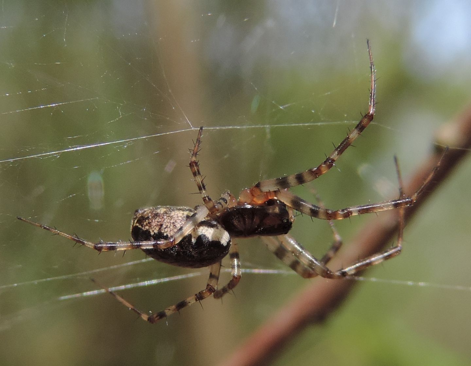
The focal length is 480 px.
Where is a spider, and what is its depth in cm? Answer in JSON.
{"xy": [244, 222], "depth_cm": 2.2}
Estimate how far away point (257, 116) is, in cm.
2.5
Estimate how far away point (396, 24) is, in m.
0.028
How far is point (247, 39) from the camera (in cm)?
2.6
